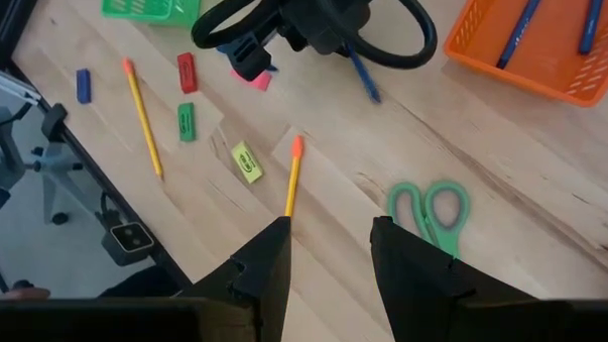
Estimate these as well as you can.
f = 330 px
Input: quick check: the surface at column 426, row 123 or the surface at column 24, row 155 closer to cam?
(1) the surface at column 24, row 155
(2) the surface at column 426, row 123
Output: (2) the surface at column 426, row 123
Input: quick check: the surface at column 31, row 205 or the surface at column 339, row 209 closer to cam?
(1) the surface at column 339, row 209
(2) the surface at column 31, row 205
Output: (1) the surface at column 339, row 209
Input: quick check: the surface at column 591, row 144 or the surface at column 33, row 127 closer to cam?
(1) the surface at column 591, row 144
(2) the surface at column 33, row 127
Output: (1) the surface at column 591, row 144
Input: From this vantage point, how far off is the surface at column 401, row 159?
(1) 32.8 cm
(2) 7.8 cm
(3) 16.0 cm
Output: (1) 32.8 cm
Input: How far apart, point to point, are the surface at column 591, row 144 and the surface at column 24, row 155?
(1) 112.8 cm
(2) 230.9 cm
Output: (2) 230.9 cm
Input: what's the real distance the surface at column 339, row 209 to the surface at column 426, row 123
(1) 6.4 cm
(2) 3.3 cm
(3) 12.4 cm
(4) 1.7 cm
Output: (3) 12.4 cm
Input: Give an estimate of the distance between the surface at column 33, row 127 and the surface at column 31, row 205.
(1) 44.8 cm
(2) 22.0 cm
Output: (1) 44.8 cm
